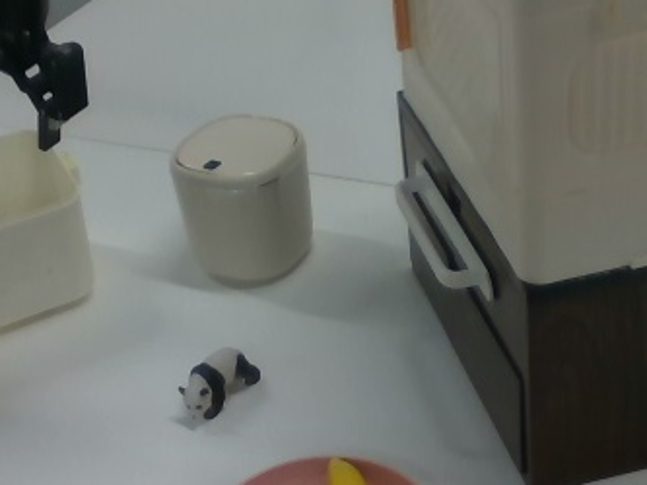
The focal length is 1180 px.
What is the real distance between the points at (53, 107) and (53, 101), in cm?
1.3
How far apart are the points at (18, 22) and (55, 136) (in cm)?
11.0
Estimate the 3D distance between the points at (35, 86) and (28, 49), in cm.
3.4
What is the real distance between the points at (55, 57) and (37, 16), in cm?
3.5
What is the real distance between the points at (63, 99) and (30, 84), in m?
0.032
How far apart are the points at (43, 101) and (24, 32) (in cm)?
6.0
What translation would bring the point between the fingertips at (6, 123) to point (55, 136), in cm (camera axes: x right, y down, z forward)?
4.7, 1.4, -3.0
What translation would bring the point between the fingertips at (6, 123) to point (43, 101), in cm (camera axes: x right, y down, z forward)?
4.3, -1.2, -5.8
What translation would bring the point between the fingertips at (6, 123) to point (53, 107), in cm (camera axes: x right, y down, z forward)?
5.0, -0.7, -5.4
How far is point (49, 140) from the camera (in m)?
0.975
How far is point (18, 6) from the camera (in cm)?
89.1
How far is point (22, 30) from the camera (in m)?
0.907
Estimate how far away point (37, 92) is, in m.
0.943
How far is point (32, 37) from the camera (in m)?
0.917
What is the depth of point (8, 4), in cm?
88.6
